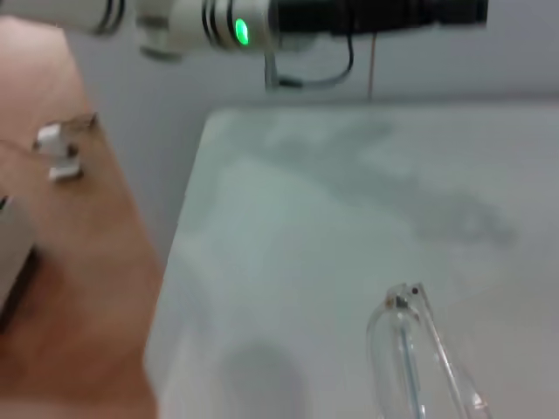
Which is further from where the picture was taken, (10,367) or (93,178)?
(93,178)

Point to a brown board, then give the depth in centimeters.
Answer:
[78,287], 146.1 centimeters

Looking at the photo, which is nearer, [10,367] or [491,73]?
[491,73]

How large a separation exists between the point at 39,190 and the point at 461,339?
1.603 meters

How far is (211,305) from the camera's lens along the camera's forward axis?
0.506m

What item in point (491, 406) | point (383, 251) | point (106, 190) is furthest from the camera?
point (106, 190)

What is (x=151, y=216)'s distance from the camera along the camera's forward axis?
93.9 centimetres

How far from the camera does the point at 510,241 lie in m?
0.532

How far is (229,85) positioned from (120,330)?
86.2 cm

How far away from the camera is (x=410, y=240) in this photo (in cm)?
54.3

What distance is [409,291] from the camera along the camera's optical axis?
0.499m

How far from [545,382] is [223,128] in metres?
0.464

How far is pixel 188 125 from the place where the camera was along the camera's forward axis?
0.781m

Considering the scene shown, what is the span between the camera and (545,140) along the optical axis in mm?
632

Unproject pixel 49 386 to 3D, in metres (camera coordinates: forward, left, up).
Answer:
(1.275, 0.564, -0.419)

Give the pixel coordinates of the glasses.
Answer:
(417, 353)

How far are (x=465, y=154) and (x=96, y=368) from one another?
1.045 m

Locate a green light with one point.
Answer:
(239, 26)

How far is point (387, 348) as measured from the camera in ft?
1.519

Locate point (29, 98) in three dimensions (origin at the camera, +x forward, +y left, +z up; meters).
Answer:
(2.111, 1.012, 0.447)
